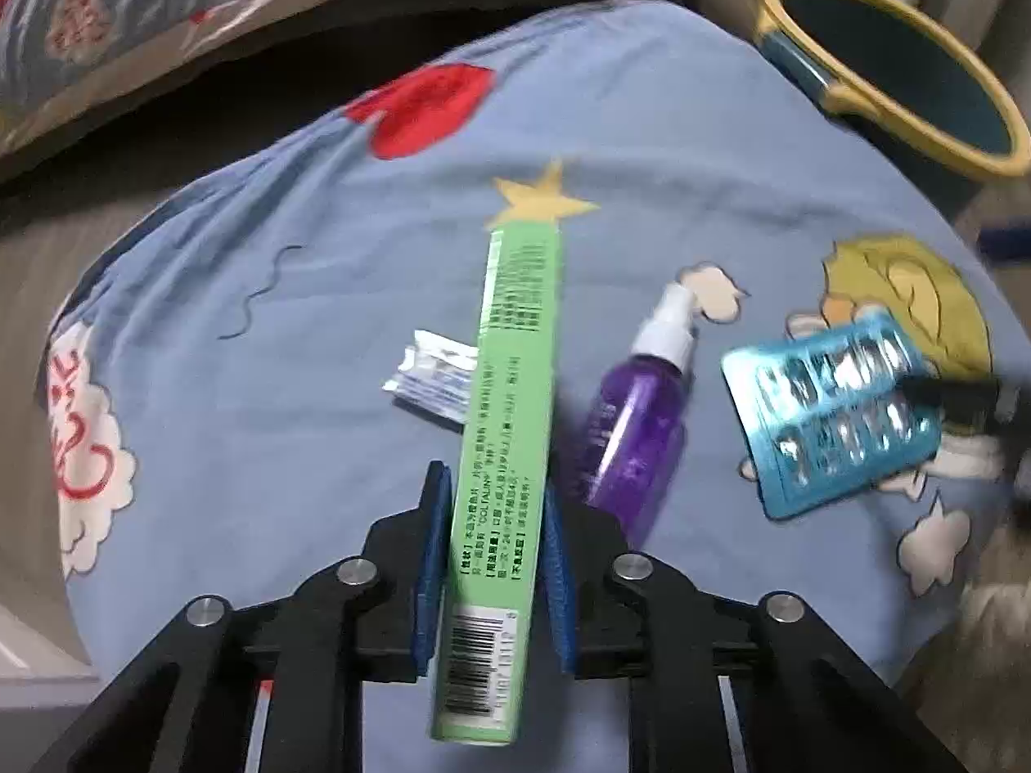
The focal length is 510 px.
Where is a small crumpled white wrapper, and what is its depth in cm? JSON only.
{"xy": [436, 375], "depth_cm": 20.0}
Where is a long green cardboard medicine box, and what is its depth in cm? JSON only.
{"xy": [507, 465], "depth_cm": 10.7}
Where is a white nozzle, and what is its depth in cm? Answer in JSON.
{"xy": [664, 333], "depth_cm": 17.9}
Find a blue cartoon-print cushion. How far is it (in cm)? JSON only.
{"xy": [334, 235], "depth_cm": 24.0}
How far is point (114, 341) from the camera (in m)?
0.222
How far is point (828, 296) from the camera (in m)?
0.199
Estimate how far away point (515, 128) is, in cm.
25.8
